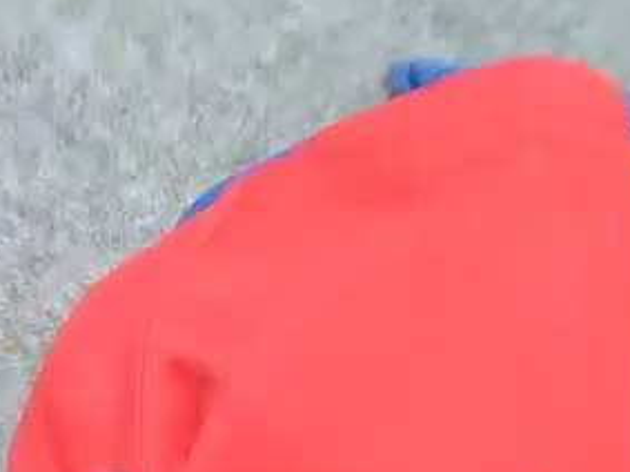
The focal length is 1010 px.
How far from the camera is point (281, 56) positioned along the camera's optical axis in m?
0.336

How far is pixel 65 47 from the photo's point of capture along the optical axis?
1.081ft

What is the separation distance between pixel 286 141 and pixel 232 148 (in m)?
0.017

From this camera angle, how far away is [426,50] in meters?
0.343

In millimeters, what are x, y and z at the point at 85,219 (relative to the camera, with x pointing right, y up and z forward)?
(-71, 6, 309)

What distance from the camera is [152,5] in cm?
33.8

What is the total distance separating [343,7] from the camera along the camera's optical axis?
345 millimetres

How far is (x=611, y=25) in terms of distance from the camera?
0.352 metres

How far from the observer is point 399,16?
346 mm

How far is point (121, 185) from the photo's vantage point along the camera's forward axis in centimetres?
31.4

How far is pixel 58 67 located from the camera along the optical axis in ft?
1.072

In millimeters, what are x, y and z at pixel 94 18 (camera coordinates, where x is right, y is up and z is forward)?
(-72, 71, 334)

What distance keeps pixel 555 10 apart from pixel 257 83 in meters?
0.100

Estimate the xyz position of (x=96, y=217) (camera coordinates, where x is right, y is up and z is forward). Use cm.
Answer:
(-6.7, 0.6, 31.0)
